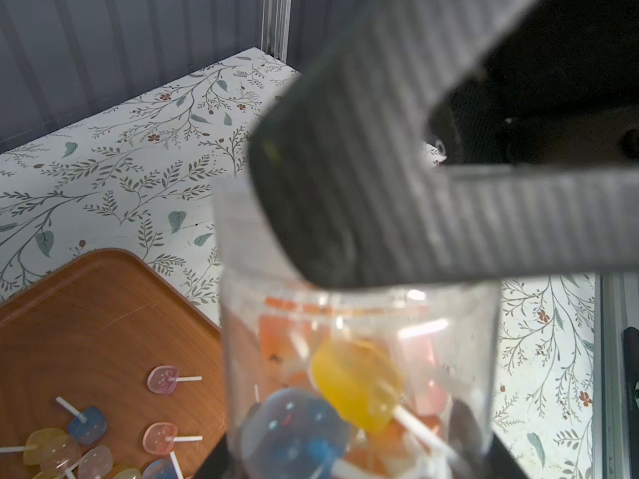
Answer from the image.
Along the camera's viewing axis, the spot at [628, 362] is 15.2 inches out.
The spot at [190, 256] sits 15.0 inches from the camera.
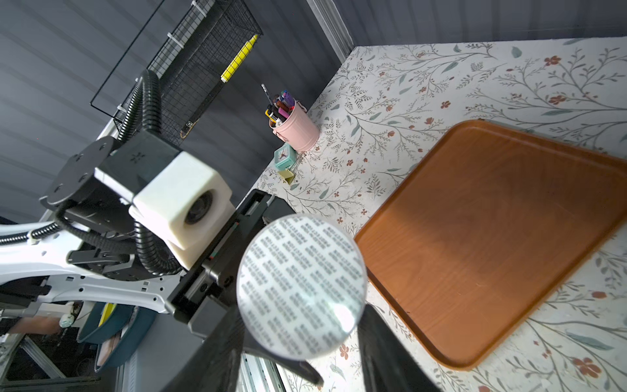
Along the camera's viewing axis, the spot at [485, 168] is 13.1 inches out.
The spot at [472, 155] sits 13.8 inches from the camera.
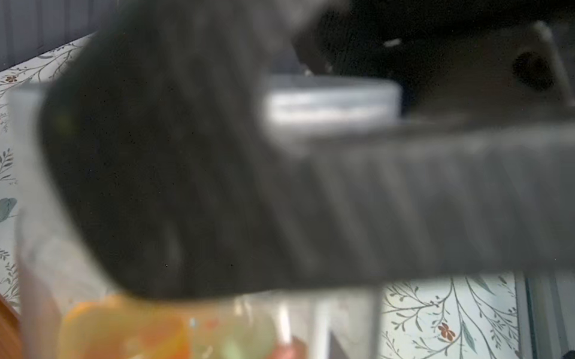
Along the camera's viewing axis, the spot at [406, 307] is 18.7 inches out.
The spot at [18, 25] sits 19.7 inches from the camera.
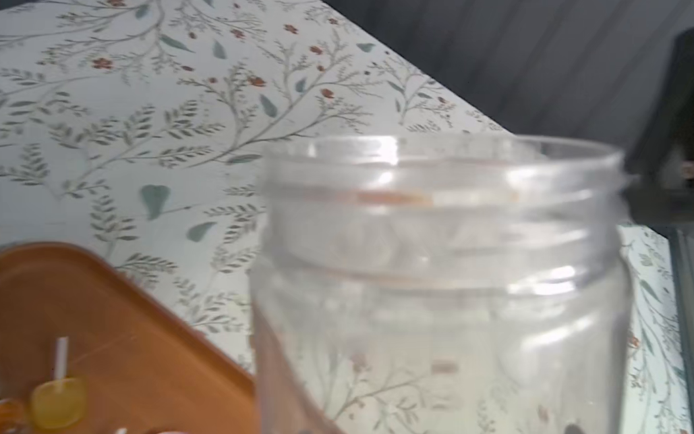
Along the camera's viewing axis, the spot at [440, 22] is 24.5 inches out.
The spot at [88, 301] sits 11.8 inches from the camera.
